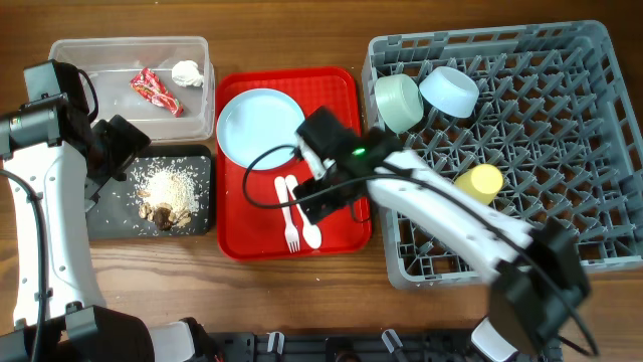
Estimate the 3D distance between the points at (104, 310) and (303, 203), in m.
0.36
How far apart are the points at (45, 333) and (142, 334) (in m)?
0.09
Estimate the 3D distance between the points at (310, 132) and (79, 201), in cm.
29.2
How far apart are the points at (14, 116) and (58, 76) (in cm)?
9.3
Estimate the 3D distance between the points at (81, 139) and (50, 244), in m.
0.14
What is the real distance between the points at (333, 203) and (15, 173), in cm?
41.3
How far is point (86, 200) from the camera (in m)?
0.67
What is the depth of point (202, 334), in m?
0.71
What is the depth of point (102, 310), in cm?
40.3
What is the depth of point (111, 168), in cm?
64.1
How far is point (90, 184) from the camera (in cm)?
64.5
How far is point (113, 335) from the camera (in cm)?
40.6
